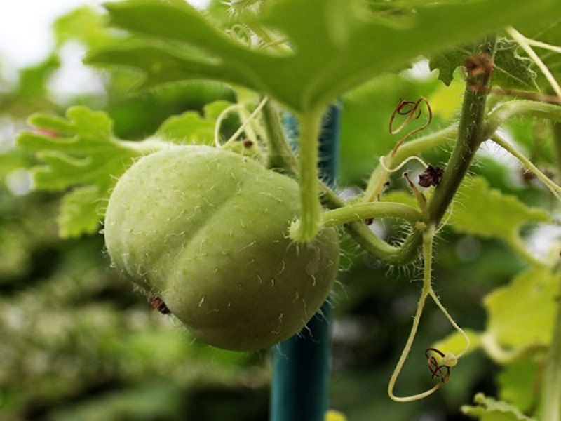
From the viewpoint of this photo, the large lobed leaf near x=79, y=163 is 40.5cm away.
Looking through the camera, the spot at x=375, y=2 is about 29.8cm away.
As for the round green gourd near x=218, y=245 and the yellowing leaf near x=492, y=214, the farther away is the yellowing leaf.
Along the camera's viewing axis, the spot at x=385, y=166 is 33.1cm out.
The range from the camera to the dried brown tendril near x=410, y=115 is 32.5cm.
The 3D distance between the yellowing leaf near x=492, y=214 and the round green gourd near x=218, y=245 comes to 15.3cm.
